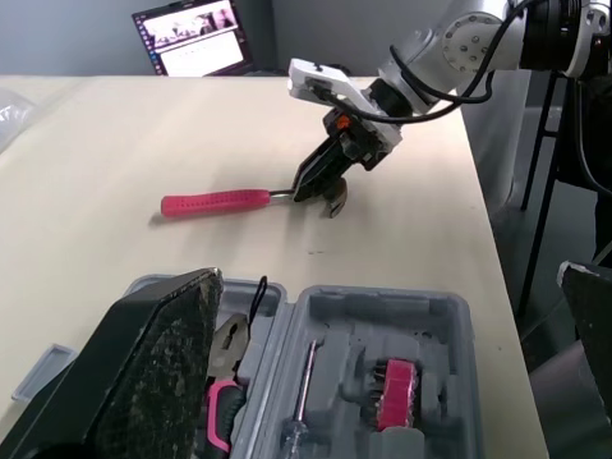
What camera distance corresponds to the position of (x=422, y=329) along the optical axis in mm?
316

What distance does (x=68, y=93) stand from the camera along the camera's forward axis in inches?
30.32

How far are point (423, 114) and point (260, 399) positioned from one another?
278 mm

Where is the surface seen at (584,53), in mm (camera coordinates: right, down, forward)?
(205, -130, 352)

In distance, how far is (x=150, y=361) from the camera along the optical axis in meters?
0.070

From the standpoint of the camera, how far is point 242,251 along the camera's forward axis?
424mm

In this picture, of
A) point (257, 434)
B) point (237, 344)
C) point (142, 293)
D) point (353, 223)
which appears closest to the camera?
point (142, 293)

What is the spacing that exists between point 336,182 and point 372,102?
83mm

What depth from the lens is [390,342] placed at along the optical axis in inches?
12.17

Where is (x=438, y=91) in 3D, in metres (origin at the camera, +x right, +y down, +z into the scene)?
(0.112, -0.116, 0.416)

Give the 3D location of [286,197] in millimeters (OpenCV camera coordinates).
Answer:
(-17, -30, 482)

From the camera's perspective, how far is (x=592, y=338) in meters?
0.089

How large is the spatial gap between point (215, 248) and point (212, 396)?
16.4 centimetres

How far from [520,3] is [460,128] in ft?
0.732

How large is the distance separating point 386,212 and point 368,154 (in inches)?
2.17

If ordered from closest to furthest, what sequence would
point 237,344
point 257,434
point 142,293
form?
point 142,293
point 257,434
point 237,344

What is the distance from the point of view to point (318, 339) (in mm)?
317

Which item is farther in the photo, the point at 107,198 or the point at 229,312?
the point at 107,198

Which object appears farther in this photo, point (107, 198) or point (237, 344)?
point (107, 198)

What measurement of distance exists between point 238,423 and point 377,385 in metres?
0.080

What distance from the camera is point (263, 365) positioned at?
0.990 ft

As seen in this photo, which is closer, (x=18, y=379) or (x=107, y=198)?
(x=18, y=379)

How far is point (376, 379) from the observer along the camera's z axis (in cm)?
28.9
